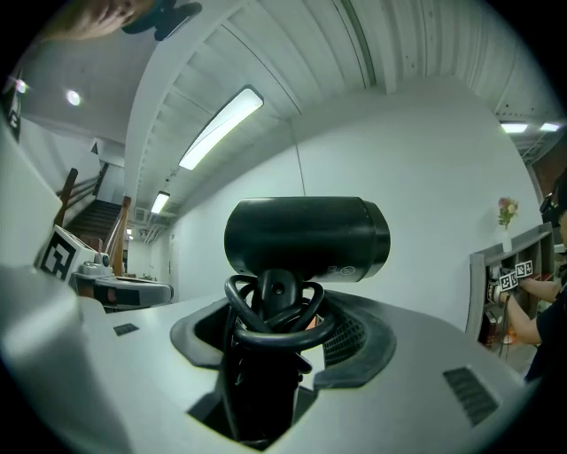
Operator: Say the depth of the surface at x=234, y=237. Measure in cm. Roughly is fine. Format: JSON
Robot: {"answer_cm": 9}
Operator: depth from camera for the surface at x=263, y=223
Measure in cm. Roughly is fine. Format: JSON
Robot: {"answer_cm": 9}
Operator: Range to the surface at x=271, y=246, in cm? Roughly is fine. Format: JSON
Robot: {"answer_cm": 9}
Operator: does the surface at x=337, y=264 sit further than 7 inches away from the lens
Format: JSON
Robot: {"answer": false}
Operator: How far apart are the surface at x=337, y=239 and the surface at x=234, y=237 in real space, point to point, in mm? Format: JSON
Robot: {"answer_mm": 73}
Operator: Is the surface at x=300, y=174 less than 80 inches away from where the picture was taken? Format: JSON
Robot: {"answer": true}
